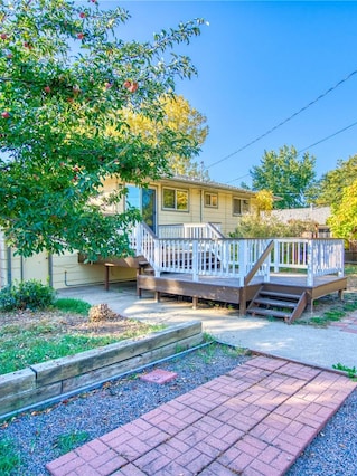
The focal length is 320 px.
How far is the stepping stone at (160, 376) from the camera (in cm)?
338.2
